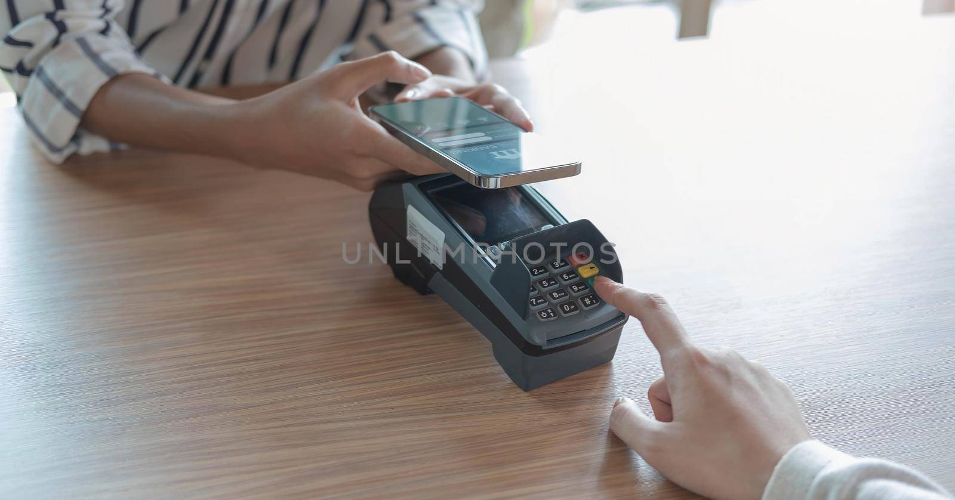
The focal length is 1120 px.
the terminal screen @ (491, 212) length ... 6.9 cm
width of the card payment terminal ... 7.7 cm
the smartphone camera range ... 63.6 cm
